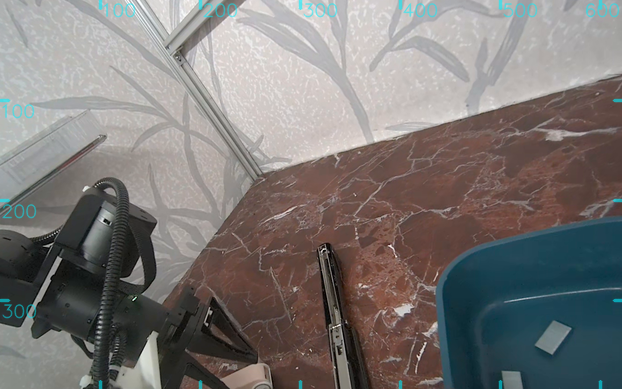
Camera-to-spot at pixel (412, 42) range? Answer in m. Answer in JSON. {"estimate_m": 0.589}
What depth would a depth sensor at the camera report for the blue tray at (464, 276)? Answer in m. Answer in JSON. {"estimate_m": 0.291}
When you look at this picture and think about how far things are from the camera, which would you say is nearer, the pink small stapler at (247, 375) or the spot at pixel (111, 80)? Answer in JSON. {"estimate": "pink small stapler at (247, 375)"}
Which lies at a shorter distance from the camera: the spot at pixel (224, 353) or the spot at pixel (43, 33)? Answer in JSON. {"estimate": "spot at pixel (224, 353)"}
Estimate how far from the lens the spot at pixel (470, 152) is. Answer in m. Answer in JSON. {"estimate_m": 0.504}
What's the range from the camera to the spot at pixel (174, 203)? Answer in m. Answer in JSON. {"estimate_m": 0.781}
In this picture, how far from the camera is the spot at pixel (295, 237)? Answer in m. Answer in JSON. {"estimate_m": 0.582}
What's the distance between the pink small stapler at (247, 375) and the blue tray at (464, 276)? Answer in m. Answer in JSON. {"estimate_m": 0.257}
